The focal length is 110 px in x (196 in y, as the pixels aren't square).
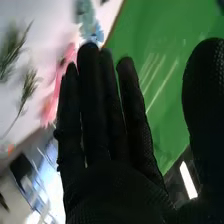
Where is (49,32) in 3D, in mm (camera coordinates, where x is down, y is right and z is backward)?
(-68, -98, -173)

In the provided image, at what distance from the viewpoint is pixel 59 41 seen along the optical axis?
20.4cm

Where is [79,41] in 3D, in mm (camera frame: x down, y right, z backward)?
(-92, -78, -263)

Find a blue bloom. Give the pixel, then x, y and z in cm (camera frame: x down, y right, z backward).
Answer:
(94, 36), at (-10.9, -4.8, -29.3)

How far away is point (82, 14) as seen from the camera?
0.673ft

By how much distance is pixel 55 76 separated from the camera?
248 millimetres

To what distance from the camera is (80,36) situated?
255 mm

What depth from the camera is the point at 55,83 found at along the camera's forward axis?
258mm

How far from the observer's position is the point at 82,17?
0.678 ft

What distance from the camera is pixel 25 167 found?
72.64 inches

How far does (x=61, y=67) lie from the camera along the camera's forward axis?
0.785ft
